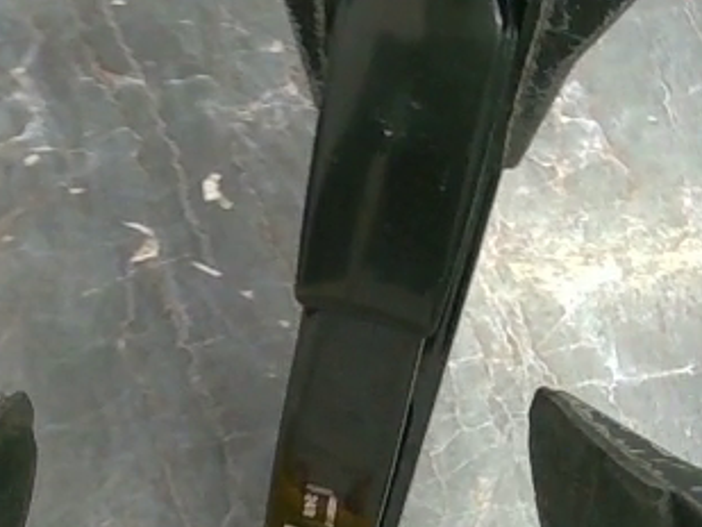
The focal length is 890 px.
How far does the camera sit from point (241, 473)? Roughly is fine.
Point (241, 473) sits about 0.23 metres away.
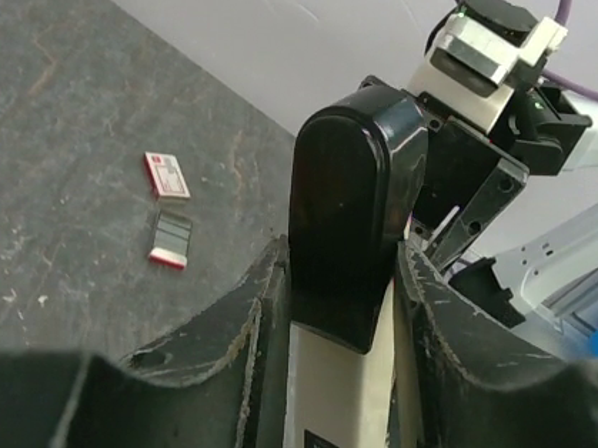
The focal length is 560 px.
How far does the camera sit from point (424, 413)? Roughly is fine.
Point (424, 413) sits about 0.08 metres away.
